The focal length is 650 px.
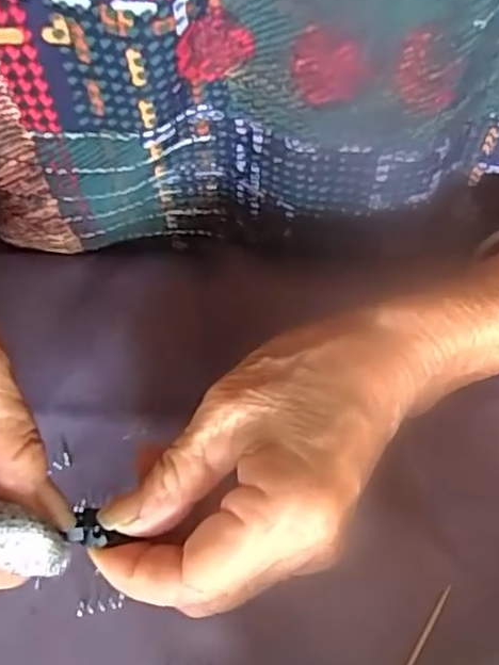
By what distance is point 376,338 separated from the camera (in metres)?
0.213

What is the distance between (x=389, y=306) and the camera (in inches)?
8.71

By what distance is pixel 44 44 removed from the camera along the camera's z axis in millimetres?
212

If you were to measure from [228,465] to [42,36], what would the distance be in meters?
0.139

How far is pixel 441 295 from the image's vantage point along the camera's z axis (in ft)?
0.738

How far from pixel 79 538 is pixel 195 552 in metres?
0.043

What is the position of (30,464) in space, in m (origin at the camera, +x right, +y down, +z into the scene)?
(-0.065, 0.041, 0.196)

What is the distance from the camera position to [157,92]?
0.730 ft

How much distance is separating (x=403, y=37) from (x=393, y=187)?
0.057 metres

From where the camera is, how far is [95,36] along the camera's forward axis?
0.206 m

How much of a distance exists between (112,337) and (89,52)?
117mm

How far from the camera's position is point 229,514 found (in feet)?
0.604

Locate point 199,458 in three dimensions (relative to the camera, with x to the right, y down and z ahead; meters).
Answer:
(-0.015, 0.042, 0.203)

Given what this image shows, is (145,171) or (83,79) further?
(145,171)

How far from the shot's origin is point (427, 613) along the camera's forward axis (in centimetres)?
22.9

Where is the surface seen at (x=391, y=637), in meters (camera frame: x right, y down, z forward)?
(0.054, 0.115, 0.226)

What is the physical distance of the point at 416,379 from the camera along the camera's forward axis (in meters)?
0.214

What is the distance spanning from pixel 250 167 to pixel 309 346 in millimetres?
88

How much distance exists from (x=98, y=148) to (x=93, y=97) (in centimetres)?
2.1
